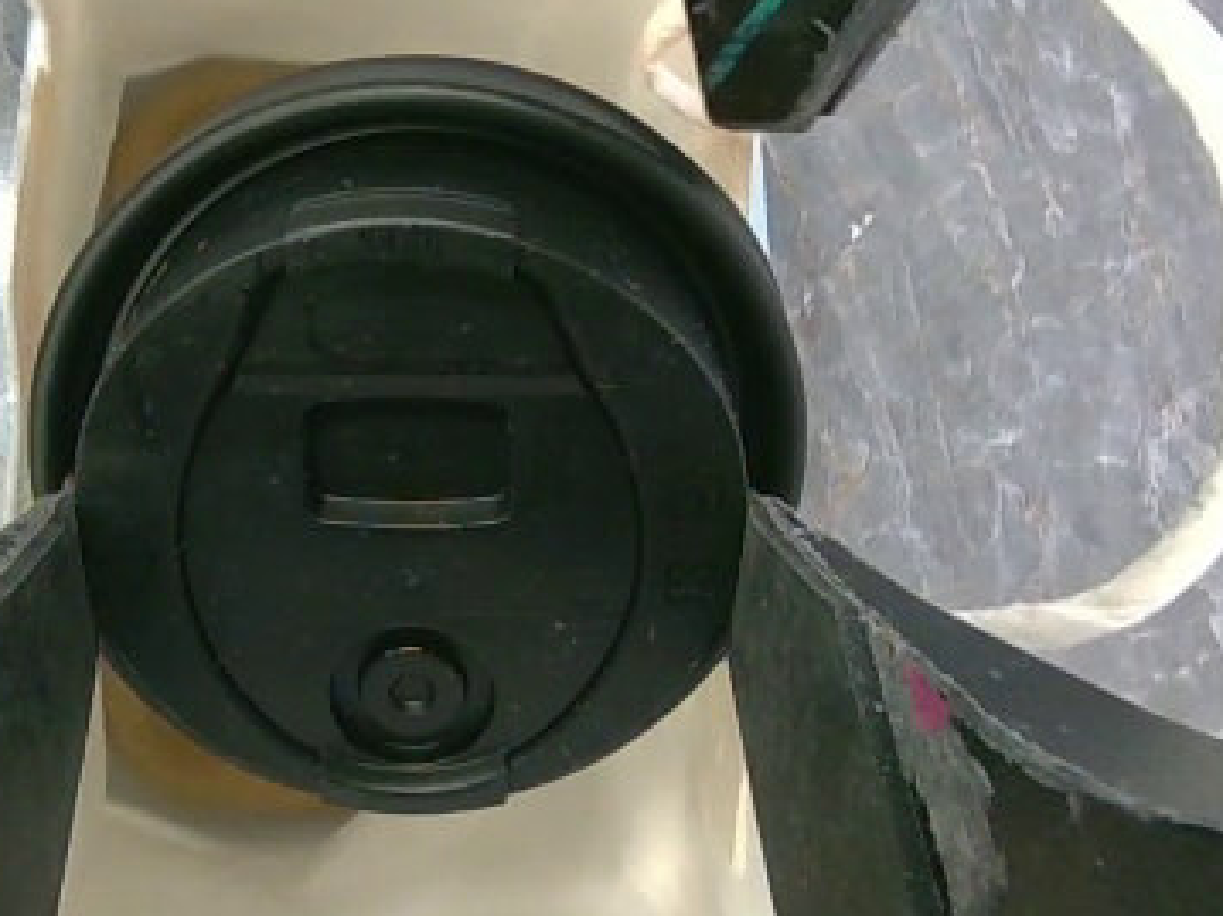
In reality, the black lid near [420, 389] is 77 mm wide.
